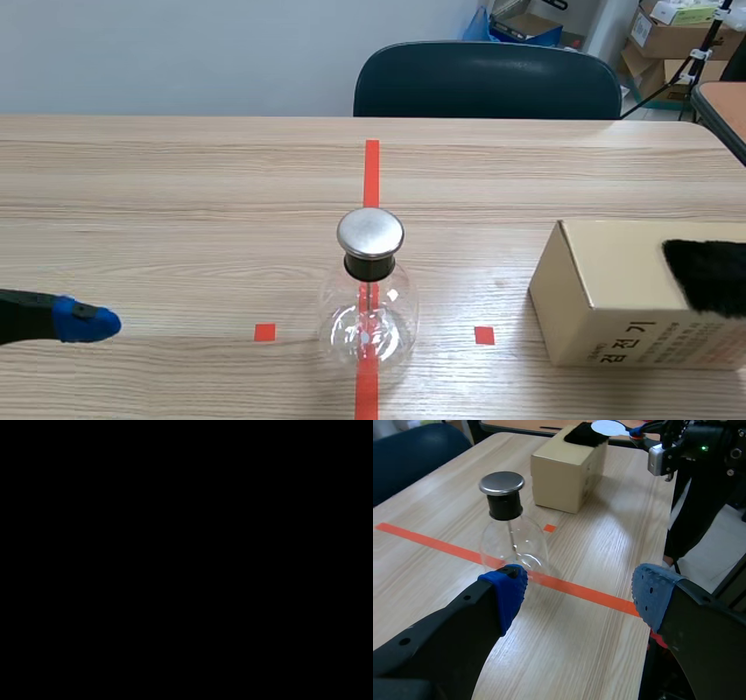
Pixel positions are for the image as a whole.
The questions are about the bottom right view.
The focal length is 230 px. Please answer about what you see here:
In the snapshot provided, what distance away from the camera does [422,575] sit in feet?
1.179

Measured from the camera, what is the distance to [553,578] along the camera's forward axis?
1.159 ft

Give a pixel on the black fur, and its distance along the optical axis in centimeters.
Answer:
(585, 433), 43.7 centimeters

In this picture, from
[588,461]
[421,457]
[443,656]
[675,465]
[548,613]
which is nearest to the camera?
[443,656]

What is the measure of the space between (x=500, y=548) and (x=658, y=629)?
226 millimetres

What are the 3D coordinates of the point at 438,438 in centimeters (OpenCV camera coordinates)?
(-34.8, -35.7, 64.2)

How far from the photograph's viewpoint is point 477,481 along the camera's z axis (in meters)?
0.553

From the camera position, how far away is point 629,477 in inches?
21.67

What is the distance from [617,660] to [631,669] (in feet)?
0.055

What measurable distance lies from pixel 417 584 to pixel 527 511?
0.779ft

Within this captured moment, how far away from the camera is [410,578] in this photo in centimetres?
35.6

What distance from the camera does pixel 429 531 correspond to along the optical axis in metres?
0.433

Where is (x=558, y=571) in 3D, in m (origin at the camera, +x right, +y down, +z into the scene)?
(-0.005, 0.009, 0.363)

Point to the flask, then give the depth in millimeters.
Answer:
(512, 539), 289 millimeters

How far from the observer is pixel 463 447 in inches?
26.87

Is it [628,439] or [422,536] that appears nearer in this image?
[422,536]

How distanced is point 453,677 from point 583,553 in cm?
32.3

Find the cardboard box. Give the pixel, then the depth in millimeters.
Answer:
(568, 469), 394 millimeters

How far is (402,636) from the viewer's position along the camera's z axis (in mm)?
69

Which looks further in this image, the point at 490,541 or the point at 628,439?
the point at 628,439
